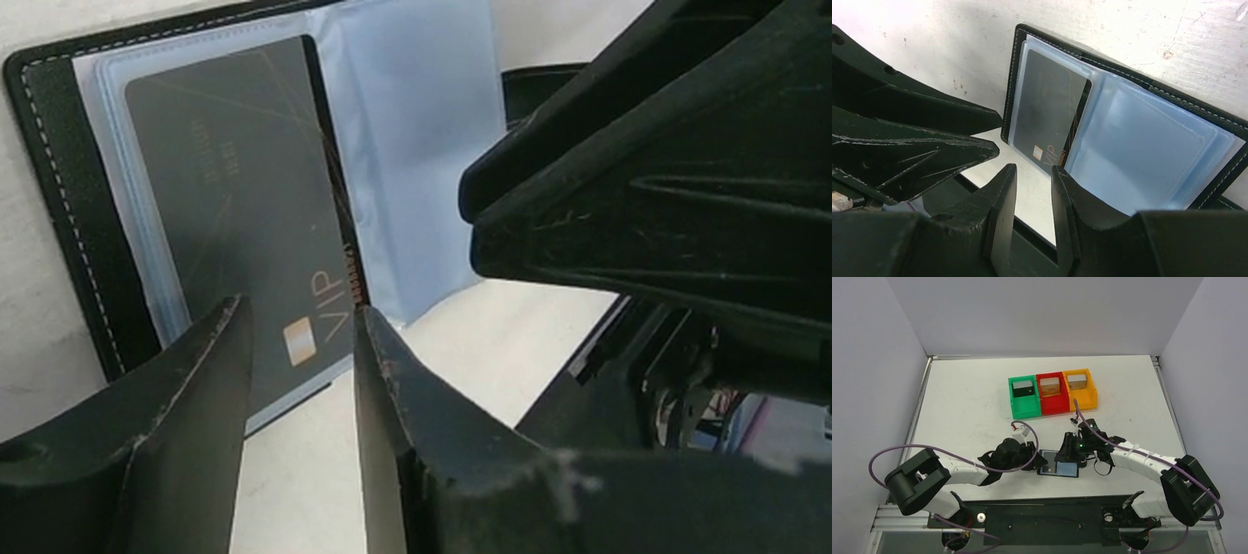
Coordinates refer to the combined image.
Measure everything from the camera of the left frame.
[request] Checking: how far is the dark card at pixel x=236, y=192 from my camera right now (centimeters)? Answer in JSON.
[reply] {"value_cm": 17.1}
[request] sideways offset the dark card at pixel x=236, y=192 vs gripper
Give it in centimeters. Answer in JSON. Count right as positive.
[reply] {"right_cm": -1.6}
